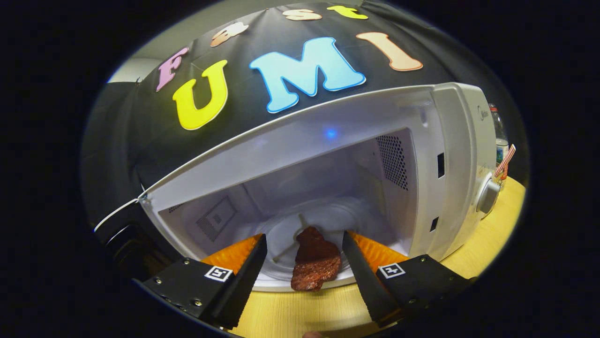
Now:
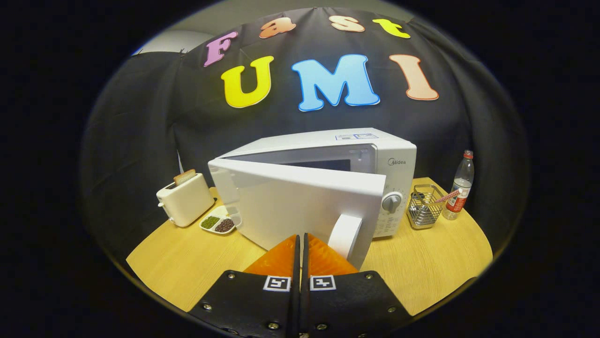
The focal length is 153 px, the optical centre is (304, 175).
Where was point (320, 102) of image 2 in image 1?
[294, 95]
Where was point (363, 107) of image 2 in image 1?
[348, 90]
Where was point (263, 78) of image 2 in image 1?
[218, 86]
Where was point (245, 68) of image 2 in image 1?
[196, 80]
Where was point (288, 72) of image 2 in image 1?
[247, 73]
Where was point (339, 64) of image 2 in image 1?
[305, 50]
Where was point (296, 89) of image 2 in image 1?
[260, 89]
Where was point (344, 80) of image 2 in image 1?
[316, 64]
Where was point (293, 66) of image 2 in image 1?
[251, 64]
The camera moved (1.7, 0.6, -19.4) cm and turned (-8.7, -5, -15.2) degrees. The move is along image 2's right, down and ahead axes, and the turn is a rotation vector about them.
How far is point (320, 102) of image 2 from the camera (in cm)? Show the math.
In image 1: (294, 95)
Lens distortion: too large to triangulate
Depth by eye ≈ 57.0 cm
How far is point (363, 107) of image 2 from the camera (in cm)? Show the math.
In image 1: (348, 90)
Lens distortion: too large to triangulate
Depth by eye ≈ 51.9 cm
